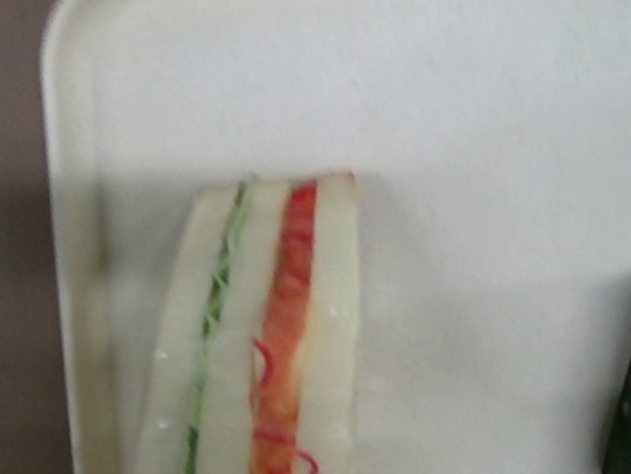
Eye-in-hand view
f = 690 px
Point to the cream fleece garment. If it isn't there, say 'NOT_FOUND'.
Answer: NOT_FOUND
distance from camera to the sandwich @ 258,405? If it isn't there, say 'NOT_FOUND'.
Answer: 14cm
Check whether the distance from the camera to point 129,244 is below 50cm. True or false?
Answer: true
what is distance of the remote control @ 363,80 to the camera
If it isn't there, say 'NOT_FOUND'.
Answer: NOT_FOUND
